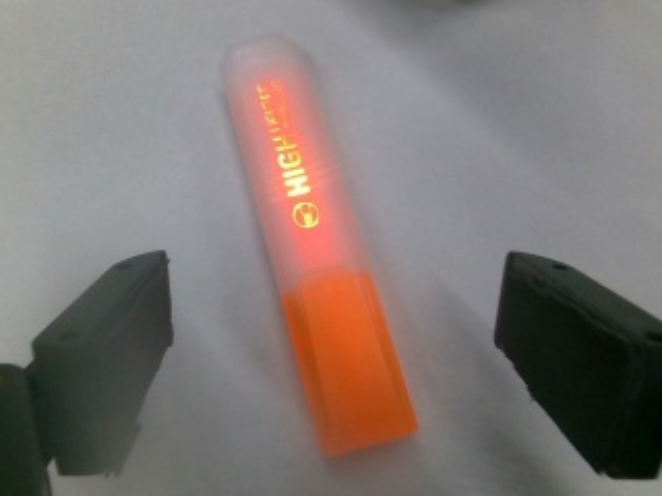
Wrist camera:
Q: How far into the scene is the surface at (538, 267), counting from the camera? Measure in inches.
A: 3.3 inches
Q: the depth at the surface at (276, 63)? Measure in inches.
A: 5.2 inches
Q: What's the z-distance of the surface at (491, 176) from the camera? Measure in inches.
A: 5.4 inches
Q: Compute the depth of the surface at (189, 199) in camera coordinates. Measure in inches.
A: 5.2 inches
